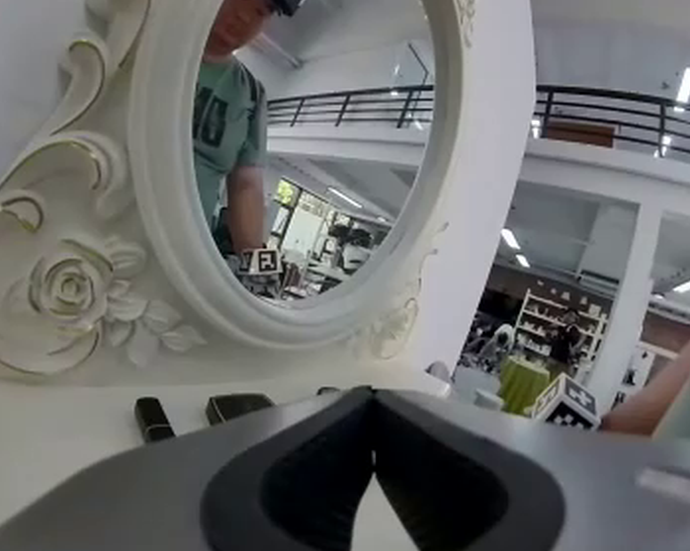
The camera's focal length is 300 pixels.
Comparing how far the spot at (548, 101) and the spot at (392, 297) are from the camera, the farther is the spot at (548, 101).
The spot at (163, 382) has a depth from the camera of 10.6 inches.
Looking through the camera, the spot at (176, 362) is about 10.9 inches away.
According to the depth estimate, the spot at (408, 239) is 21.4 inches from the camera.
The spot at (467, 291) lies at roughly 39.1 inches from the camera.
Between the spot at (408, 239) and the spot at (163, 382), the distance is 17.3 inches.
